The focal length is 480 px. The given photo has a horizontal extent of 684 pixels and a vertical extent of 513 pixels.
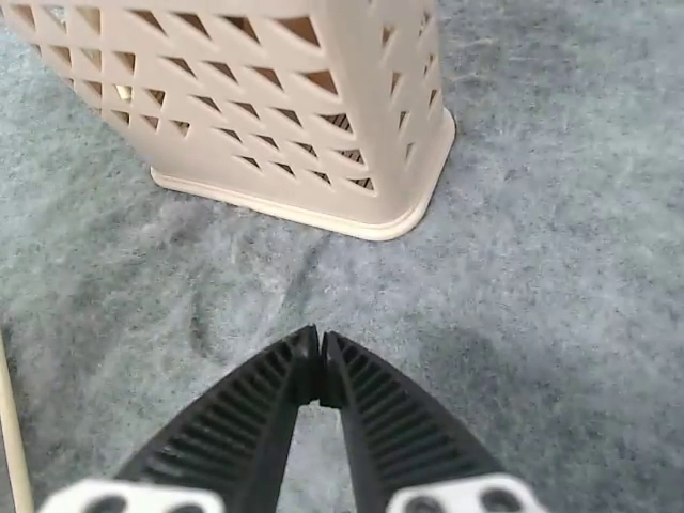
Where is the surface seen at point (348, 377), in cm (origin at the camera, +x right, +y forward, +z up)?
(-0.1, 10.8, -2.7)

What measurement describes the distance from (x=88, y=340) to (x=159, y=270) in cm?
4.1

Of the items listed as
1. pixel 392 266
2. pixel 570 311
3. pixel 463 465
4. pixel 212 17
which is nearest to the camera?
pixel 463 465

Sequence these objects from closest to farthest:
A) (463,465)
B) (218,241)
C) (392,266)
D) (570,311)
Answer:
1. (463,465)
2. (570,311)
3. (392,266)
4. (218,241)

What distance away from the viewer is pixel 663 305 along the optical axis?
0.159m

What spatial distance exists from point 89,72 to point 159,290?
0.090 m

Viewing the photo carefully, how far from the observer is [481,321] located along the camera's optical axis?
171 mm

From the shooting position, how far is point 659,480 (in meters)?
0.138

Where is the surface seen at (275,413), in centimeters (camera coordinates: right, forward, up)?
(-1.5, 9.6, -3.1)

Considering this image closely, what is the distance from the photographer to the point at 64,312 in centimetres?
21.8

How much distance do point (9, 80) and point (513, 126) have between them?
327 mm

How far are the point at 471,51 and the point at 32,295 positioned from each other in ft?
0.777

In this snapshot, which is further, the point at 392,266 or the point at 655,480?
the point at 392,266

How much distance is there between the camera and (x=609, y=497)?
0.139 meters

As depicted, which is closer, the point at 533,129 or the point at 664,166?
the point at 664,166

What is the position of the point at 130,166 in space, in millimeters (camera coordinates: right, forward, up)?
(-116, 252, 48)

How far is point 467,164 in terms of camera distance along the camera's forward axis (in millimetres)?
201

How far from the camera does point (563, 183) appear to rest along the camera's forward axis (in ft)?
0.611

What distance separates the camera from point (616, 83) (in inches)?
7.90

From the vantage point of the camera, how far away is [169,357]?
19.4cm

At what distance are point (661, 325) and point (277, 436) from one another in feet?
0.426

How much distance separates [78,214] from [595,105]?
0.246m

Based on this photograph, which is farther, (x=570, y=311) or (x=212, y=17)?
(x=570, y=311)
